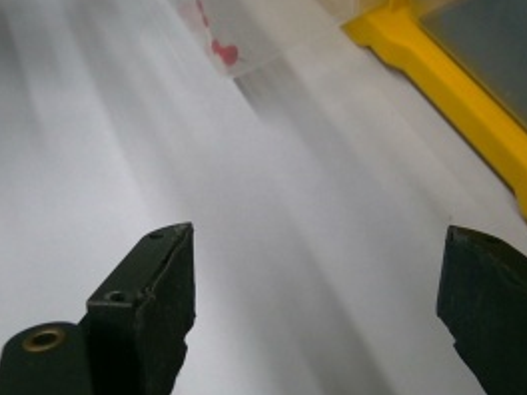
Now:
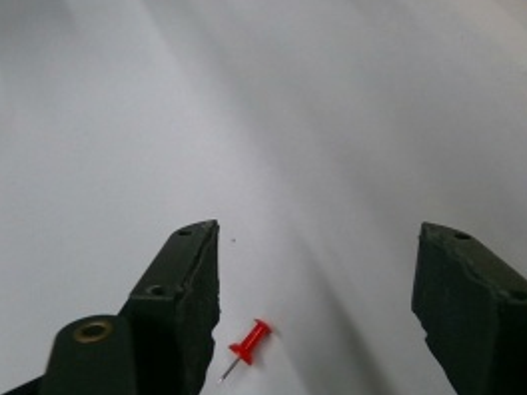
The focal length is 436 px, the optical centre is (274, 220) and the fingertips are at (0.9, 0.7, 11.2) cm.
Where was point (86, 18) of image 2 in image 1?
[54, 128]
